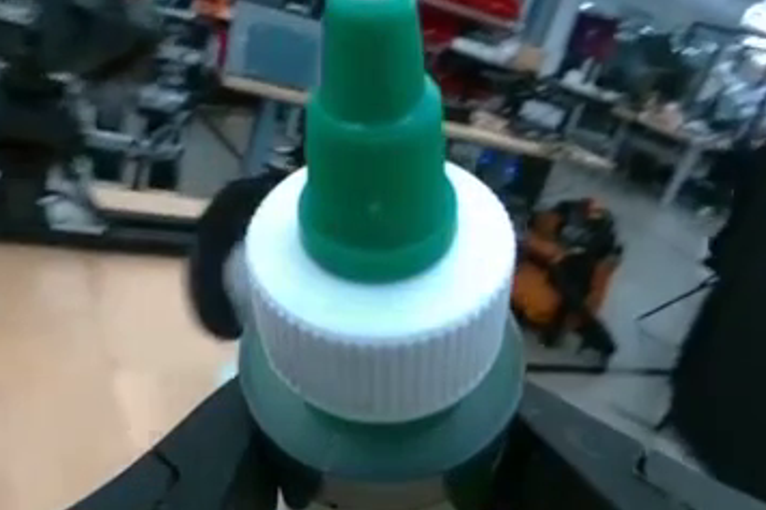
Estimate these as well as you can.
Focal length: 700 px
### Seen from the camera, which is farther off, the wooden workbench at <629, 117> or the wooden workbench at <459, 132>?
wooden workbench at <629, 117>

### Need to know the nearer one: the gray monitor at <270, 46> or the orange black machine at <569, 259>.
gray monitor

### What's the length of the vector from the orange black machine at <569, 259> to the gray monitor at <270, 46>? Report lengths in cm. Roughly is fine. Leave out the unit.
151

